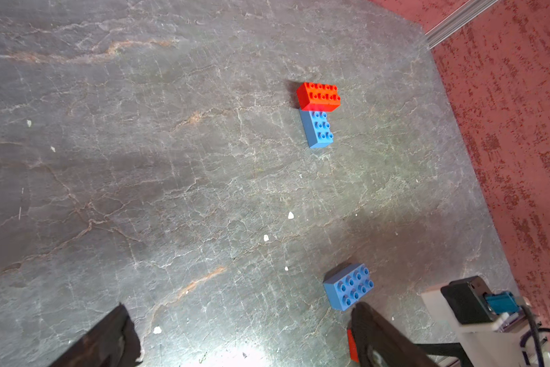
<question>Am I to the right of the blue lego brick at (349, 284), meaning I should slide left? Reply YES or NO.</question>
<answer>NO</answer>
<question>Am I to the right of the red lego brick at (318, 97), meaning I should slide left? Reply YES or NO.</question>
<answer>NO</answer>
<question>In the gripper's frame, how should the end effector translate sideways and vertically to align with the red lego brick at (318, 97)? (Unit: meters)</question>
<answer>0.111 m right / 0.049 m up</answer>
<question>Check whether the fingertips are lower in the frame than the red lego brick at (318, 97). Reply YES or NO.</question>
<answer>YES</answer>
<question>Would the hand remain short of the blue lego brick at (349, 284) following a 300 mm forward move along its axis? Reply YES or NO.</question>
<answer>NO</answer>
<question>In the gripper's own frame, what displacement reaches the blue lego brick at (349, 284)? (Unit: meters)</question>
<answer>0.136 m right / 0.142 m down / 0.139 m forward</answer>
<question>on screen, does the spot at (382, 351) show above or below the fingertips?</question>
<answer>below</answer>
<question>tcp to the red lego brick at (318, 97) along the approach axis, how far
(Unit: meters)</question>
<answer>0.280 m</answer>
